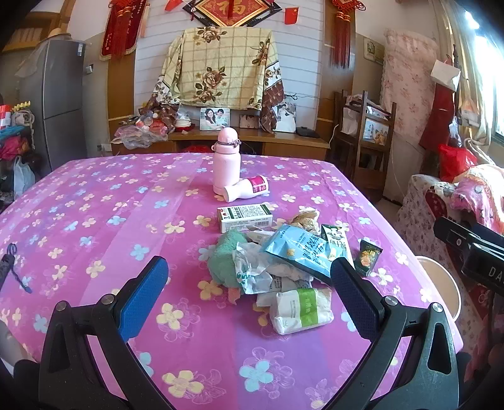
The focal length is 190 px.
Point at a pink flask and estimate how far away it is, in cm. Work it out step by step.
Location: (226, 157)
Edge pixels: (225, 185), (226, 127)
Size in the image = √((226 − 225)² + (185 − 127)²) = 58 px
Physical size ≈ 14.0 cm
Depth = focal length × physical size / size in the image = 190 × 14.0 / 58 = 45.9 cm
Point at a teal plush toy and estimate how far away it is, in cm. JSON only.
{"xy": [221, 265], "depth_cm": 23.8}
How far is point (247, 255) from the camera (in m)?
0.227
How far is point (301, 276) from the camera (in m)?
0.224
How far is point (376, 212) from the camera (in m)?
0.471
